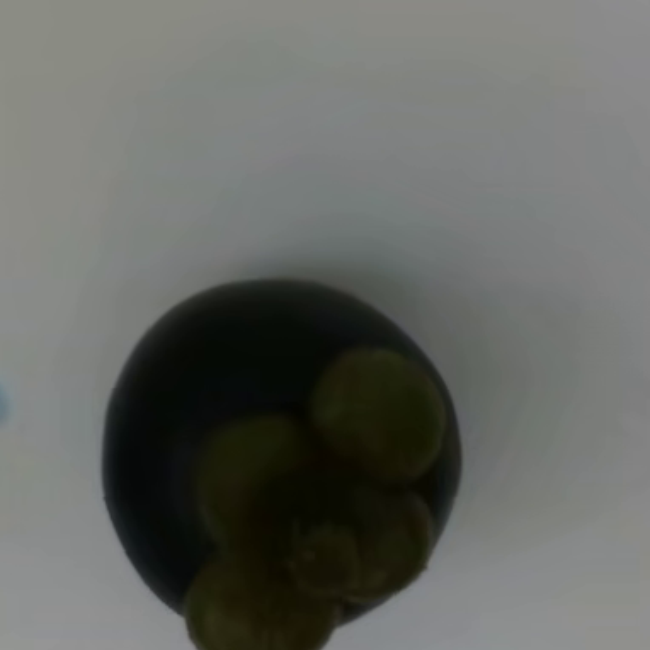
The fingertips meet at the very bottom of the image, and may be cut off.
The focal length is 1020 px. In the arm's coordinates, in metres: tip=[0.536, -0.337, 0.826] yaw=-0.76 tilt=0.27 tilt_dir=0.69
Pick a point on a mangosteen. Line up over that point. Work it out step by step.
Mangosteen: pixel (276, 465)
Spot straight below the gripper: (279, 541)
Gap right in the image ≈ 0.000 m
Gap up in the image ≈ 0.011 m
Image right, in the arm's axes = (cos(yaw), sin(yaw)) = (cos(-0.76), sin(-0.76)) = (0.725, -0.689)
Image up, in the arm's axes = (-sin(yaw), cos(yaw)) = (0.689, 0.725)
Move = gap right × image right + gap up × image up = 0.000 × (0.725, -0.689) + 0.011 × (0.689, 0.725) = (0.008, 0.008) m
Goal = tip + move = (0.536, -0.337) + (0.008, 0.008) = (0.544, -0.329) m
Length of the move = √(0.008² + 0.008²) = 0.011 m
Lined up already (within 0.02 m)? 0.011 < 0.02, so yes
